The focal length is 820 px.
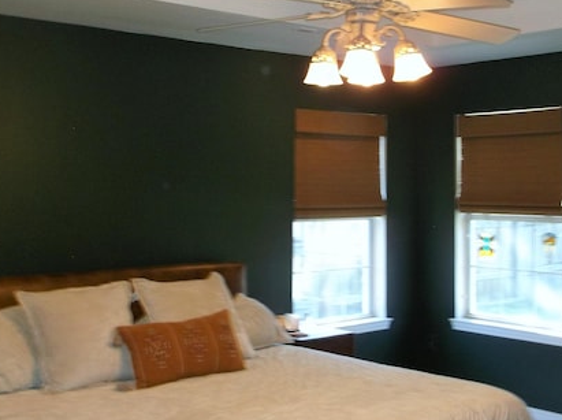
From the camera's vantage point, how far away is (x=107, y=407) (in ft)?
10.6

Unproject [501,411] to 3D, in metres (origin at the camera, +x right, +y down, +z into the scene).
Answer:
(0.87, 0.79, 3.27)

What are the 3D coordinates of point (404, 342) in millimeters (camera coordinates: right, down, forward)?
(893, 960, 5997)

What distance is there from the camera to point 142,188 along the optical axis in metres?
4.65

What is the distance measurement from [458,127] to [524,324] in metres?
1.42

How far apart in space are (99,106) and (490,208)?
2.68 meters

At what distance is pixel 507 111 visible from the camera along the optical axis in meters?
5.46

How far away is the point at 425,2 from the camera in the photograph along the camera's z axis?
283cm

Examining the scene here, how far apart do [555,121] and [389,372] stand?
7.54 feet

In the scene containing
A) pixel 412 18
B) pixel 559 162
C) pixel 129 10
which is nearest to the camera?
pixel 412 18

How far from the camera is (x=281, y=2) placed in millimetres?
4297

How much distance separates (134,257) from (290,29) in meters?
1.53

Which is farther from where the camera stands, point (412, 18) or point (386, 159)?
point (386, 159)

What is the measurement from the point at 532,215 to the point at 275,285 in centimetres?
173

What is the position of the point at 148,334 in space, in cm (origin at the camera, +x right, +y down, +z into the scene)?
(-58, 55, 369)

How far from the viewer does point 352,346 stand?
4909mm

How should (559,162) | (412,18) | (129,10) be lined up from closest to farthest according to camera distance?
1. (412,18)
2. (129,10)
3. (559,162)

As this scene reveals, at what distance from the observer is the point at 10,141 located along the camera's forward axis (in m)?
4.17

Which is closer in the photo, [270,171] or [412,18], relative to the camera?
[412,18]

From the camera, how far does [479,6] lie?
2.73 m

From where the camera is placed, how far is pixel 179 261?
480cm

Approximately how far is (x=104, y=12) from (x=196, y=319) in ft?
5.18

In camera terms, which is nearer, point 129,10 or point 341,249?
point 129,10
